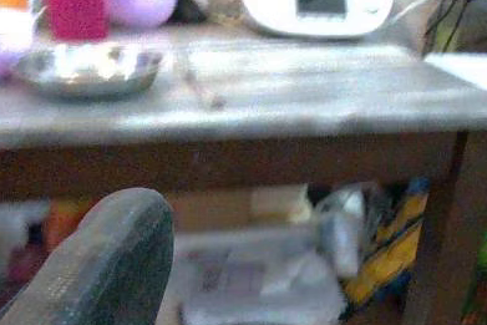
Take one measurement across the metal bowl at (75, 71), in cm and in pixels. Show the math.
Actual size ~ 14.0 cm
Endpoints: (15, 71), (157, 71)
Size in pixels = 157 - 15 = 142 px
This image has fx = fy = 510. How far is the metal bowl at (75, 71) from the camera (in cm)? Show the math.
Depth = focal length * actual size / size in pixels = 510 * 14.0 / 142 = 50.3 cm
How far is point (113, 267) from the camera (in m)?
0.072
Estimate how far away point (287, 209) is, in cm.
111.6
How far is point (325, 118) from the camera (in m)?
0.506
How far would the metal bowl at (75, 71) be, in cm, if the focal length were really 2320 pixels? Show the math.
Depth = focal length * actual size / size in pixels = 2320 * 14.0 / 142 = 228.7 cm
